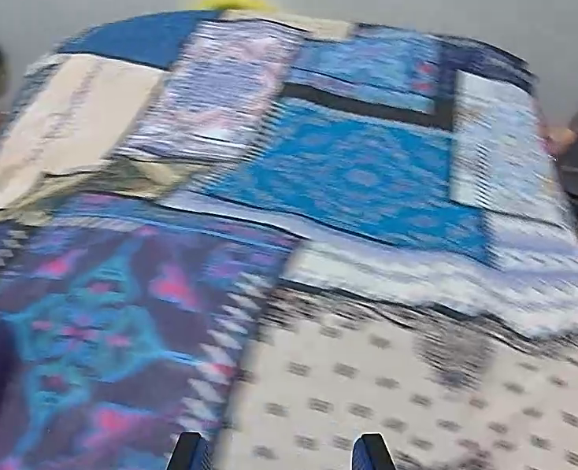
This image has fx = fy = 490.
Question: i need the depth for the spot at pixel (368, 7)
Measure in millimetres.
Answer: 1288

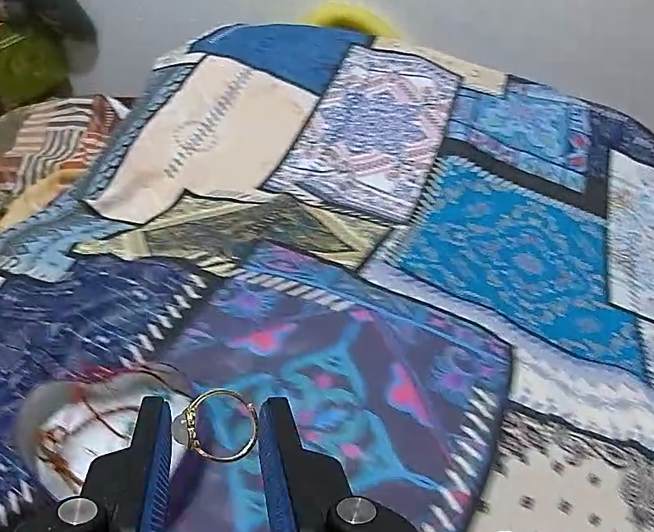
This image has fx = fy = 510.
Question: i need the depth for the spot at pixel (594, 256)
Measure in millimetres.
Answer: 511

